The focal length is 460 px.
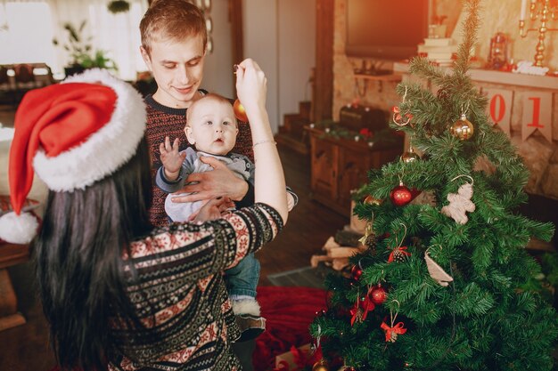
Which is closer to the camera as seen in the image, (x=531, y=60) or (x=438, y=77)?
(x=438, y=77)

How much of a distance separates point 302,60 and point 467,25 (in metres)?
6.40

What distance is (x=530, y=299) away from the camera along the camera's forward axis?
5.15 ft

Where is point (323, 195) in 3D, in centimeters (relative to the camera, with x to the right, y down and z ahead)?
(45, 10, 471)

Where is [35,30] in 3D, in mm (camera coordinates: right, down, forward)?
(-5752, -3659, 10961)

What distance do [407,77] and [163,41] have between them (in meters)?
2.37

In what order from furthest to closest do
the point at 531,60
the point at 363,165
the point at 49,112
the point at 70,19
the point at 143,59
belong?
the point at 70,19 > the point at 363,165 > the point at 531,60 > the point at 143,59 > the point at 49,112

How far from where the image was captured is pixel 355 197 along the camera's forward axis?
9.43 feet

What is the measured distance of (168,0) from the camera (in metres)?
1.44

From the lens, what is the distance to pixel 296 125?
7.41 m

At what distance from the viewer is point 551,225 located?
4.93 ft

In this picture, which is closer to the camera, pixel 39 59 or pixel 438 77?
pixel 438 77

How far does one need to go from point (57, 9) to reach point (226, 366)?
37.5ft

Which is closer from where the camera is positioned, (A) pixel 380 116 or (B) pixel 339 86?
(A) pixel 380 116

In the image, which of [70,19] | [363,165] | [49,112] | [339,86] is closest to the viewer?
[49,112]

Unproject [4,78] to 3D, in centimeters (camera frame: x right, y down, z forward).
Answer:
(-602, -235, 1021)

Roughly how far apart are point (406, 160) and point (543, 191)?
1611 mm

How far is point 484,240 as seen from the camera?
144cm

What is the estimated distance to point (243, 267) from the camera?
4.99ft

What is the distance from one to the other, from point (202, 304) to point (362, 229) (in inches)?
95.9

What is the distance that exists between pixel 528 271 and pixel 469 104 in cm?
60

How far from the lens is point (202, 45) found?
148 centimetres

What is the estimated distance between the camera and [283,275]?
3.37 m
